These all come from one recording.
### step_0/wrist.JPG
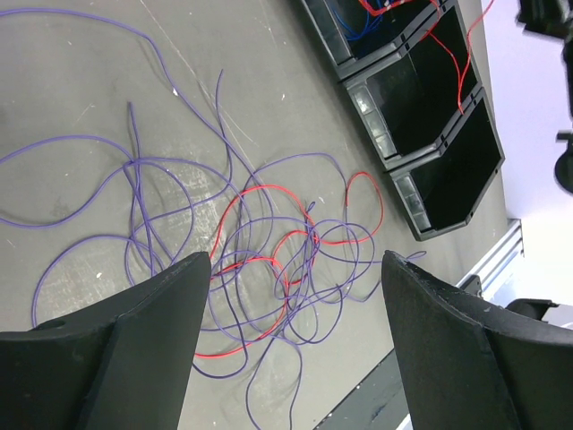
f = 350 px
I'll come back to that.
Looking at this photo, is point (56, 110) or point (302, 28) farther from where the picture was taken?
point (302, 28)
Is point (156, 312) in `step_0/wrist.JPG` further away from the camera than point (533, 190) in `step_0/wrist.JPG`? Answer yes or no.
no
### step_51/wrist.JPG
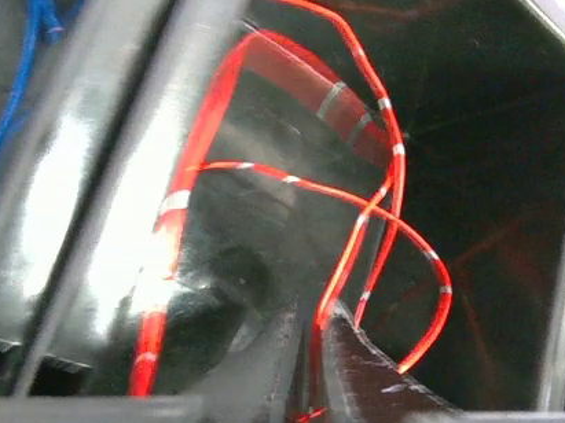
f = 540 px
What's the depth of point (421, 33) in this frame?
156 mm
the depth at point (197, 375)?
159 mm
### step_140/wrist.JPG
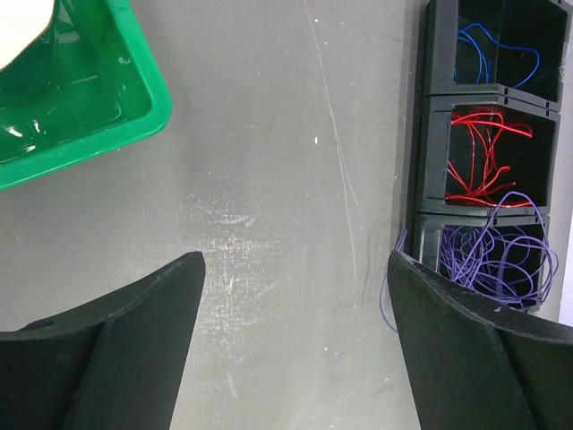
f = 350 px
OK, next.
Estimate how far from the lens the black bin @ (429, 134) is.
364 mm
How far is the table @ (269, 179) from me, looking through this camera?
307 mm
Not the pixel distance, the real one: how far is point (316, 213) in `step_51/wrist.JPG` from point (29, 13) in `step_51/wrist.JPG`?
103 mm
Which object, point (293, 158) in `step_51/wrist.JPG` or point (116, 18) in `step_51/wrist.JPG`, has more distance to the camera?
point (293, 158) in `step_51/wrist.JPG`
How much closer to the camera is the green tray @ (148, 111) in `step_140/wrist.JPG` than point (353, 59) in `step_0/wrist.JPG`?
158 mm
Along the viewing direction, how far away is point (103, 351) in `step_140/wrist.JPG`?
73 mm
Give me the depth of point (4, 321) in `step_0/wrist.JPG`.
234 mm
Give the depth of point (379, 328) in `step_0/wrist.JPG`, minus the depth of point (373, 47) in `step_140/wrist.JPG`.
128 mm
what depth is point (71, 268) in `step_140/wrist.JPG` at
236 mm
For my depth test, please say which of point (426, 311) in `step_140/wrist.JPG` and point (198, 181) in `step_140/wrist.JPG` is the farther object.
point (198, 181) in `step_140/wrist.JPG`
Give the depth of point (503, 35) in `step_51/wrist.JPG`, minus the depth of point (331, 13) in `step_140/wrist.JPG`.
-177 mm
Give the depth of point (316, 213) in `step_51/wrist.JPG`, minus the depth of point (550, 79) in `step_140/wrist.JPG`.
-223 mm
